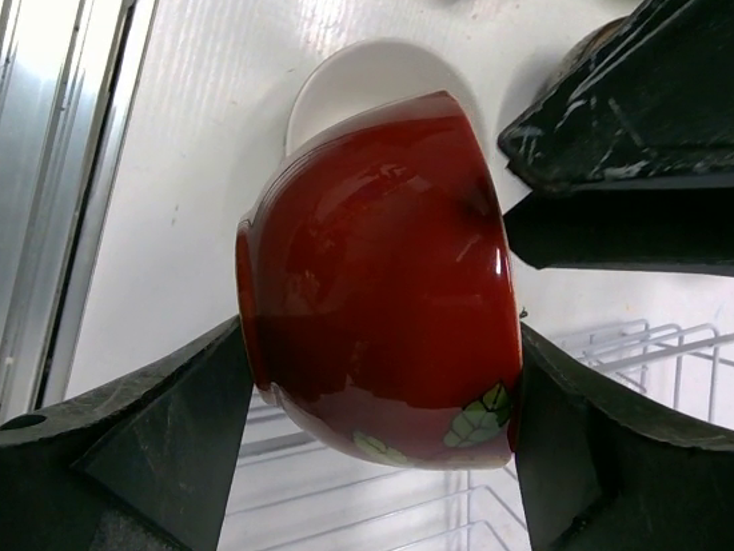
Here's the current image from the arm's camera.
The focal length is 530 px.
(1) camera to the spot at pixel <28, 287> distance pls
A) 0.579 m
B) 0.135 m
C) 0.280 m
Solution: C
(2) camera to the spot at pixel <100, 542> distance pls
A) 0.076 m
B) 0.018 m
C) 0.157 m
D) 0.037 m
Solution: A
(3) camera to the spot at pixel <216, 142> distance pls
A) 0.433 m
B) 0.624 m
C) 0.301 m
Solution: C
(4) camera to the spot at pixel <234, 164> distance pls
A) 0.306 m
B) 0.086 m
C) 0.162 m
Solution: A
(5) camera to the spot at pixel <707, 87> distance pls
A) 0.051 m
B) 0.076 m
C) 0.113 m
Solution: B
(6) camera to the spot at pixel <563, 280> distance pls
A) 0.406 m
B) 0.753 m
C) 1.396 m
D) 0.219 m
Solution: A
